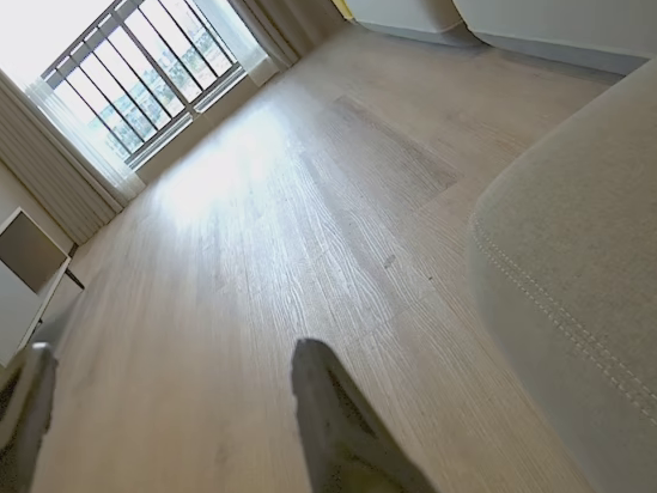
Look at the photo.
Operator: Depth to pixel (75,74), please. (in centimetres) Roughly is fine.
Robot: It's 335 centimetres away.
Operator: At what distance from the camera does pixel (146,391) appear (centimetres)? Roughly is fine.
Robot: Around 140 centimetres.
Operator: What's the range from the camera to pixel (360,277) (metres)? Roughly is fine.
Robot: 1.23 metres, roughly.
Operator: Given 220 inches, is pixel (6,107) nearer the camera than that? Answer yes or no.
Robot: Yes.
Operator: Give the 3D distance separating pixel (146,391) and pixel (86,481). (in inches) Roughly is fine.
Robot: I'd say 10 inches.
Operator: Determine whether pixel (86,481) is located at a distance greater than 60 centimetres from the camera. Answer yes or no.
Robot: Yes.
